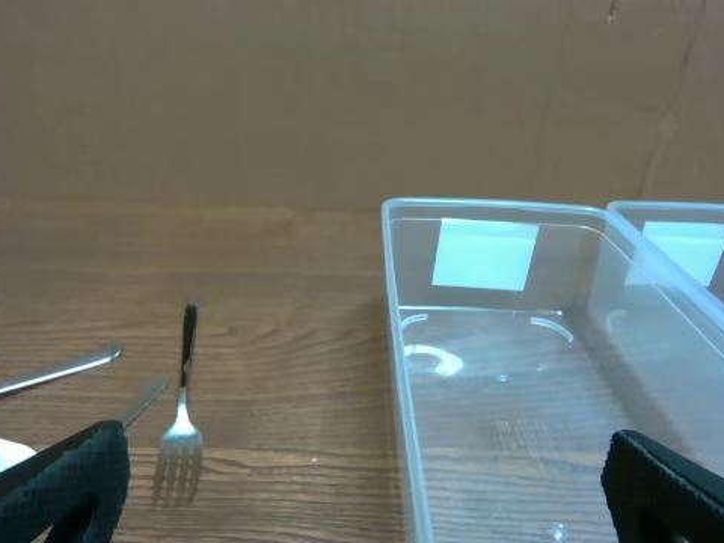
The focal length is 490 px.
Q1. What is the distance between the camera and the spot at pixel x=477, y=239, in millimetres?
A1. About 400 millimeters.

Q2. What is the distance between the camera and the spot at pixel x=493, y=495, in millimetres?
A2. About 273 millimeters.

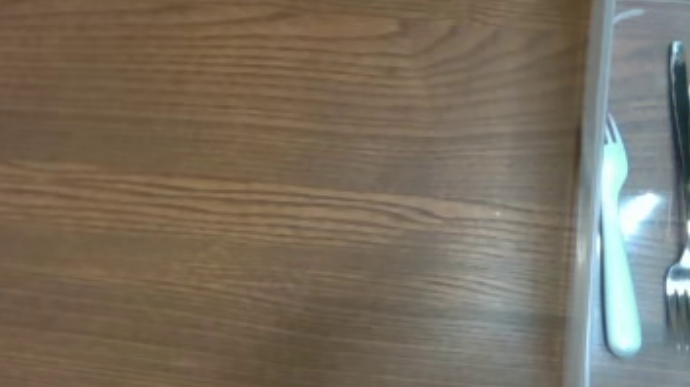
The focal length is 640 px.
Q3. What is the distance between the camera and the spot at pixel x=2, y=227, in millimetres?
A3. About 462 millimeters.

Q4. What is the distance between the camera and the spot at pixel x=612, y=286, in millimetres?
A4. About 380 millimeters.

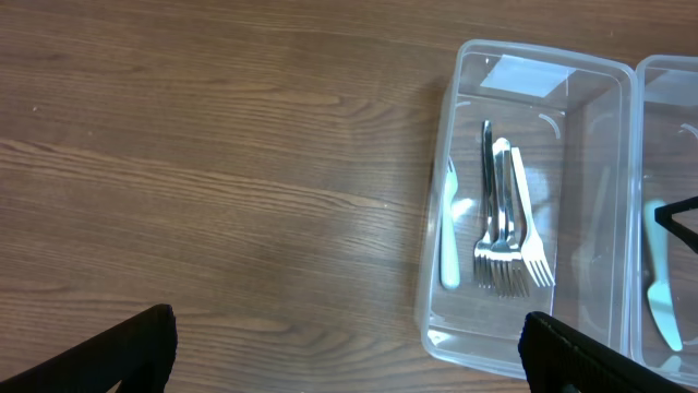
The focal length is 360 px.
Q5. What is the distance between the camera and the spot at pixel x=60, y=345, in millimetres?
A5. About 400 millimeters.

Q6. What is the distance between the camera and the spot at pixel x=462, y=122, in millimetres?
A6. About 449 millimeters.

